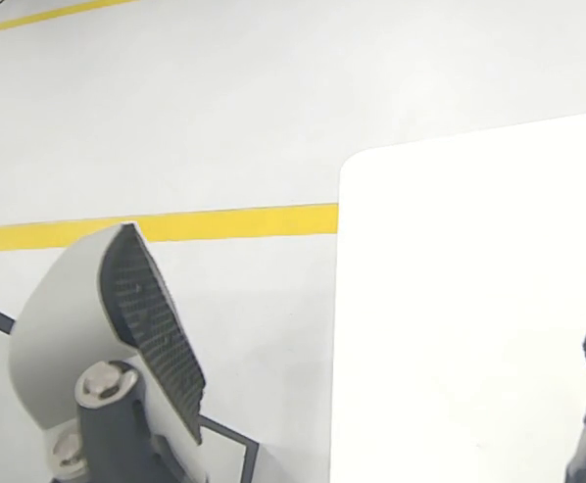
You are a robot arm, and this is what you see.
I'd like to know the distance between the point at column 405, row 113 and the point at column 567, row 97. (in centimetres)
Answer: 48.1 centimetres
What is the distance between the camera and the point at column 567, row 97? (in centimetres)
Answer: 122.4 centimetres
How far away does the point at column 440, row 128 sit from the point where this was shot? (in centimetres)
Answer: 132.4 centimetres
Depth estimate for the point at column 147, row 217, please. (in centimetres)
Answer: 149.5 centimetres
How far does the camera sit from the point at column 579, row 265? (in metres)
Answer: 0.353 metres
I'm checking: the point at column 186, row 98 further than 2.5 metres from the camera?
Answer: no
